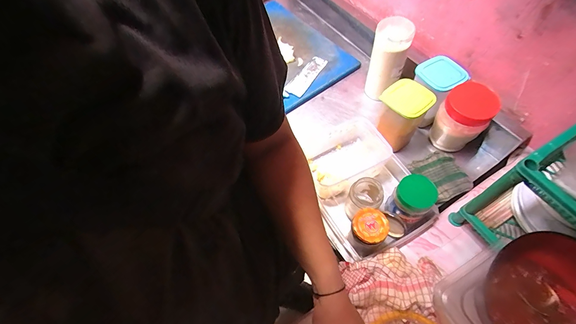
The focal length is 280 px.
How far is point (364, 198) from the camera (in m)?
0.580
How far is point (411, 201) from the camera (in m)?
0.556
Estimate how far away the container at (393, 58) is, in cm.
79.4
